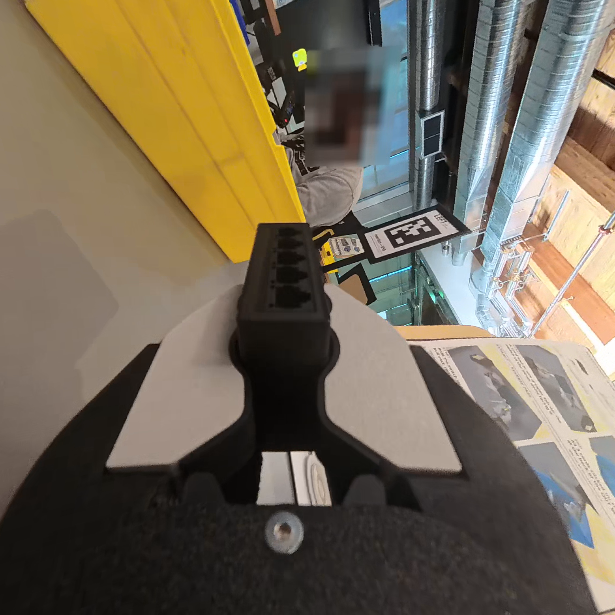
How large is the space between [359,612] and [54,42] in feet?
0.991

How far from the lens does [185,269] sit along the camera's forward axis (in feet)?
0.882

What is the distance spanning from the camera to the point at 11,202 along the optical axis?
129 mm

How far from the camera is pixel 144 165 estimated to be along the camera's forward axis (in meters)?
0.257

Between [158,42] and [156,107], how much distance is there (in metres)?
0.041

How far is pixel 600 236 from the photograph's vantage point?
2.927 meters

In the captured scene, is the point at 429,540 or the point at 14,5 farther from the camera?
the point at 14,5

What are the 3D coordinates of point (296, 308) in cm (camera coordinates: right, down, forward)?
(-0.3, 0.1, 8.3)

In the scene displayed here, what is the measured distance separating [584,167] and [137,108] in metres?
4.266

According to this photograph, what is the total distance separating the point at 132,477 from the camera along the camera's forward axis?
58 millimetres

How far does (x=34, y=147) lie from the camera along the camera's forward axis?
15.1 centimetres

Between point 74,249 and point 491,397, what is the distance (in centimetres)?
45.0

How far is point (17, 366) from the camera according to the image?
0.363ft

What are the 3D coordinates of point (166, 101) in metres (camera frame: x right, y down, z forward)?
(-0.103, -0.148, 0.225)

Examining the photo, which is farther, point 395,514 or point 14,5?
point 14,5

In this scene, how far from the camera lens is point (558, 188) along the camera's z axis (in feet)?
12.627

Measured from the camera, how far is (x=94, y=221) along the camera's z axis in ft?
0.581

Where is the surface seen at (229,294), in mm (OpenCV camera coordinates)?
(-29, -4, 115)

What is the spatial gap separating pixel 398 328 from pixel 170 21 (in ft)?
1.261

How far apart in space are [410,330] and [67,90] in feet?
1.401
